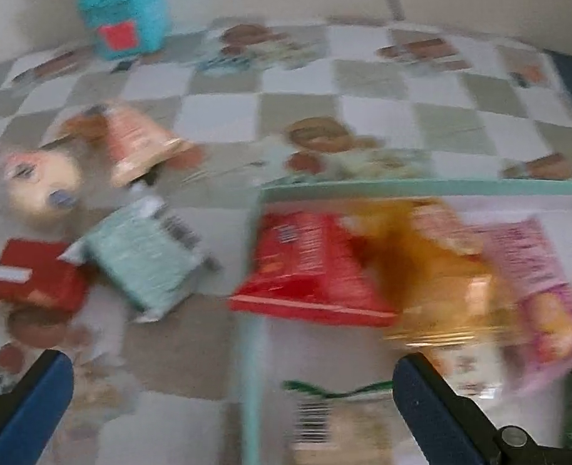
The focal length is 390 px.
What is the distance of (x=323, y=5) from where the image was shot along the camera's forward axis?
39.0 centimetres

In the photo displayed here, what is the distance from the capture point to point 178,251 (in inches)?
8.12

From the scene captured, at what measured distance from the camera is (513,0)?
355 millimetres

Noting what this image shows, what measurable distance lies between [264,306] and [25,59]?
476 millimetres

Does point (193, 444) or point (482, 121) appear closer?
point (193, 444)

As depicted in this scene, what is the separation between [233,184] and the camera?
0.867 ft

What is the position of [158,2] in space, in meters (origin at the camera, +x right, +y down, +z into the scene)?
(-0.130, -0.253, 0.349)

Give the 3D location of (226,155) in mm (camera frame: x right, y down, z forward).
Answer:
(-43, -57, 279)

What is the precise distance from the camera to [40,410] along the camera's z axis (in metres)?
0.073

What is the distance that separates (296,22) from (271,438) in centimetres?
40.1

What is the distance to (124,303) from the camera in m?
0.216

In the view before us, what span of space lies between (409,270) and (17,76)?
0.488 meters

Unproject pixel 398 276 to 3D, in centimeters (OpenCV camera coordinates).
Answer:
(5.6, 2.1, 18.3)

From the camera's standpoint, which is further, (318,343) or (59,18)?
(59,18)

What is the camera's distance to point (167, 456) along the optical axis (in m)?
0.169

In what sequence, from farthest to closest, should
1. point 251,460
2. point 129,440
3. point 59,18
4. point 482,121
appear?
1. point 59,18
2. point 482,121
3. point 129,440
4. point 251,460

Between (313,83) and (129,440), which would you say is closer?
(129,440)

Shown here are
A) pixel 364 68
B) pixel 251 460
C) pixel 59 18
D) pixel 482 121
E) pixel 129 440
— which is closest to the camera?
pixel 251 460

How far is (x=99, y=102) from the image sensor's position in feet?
1.062

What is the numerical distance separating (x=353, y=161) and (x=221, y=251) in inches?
4.59

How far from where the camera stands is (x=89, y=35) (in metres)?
0.399

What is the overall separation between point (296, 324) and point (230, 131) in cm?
16.3

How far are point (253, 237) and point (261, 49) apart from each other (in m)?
0.233
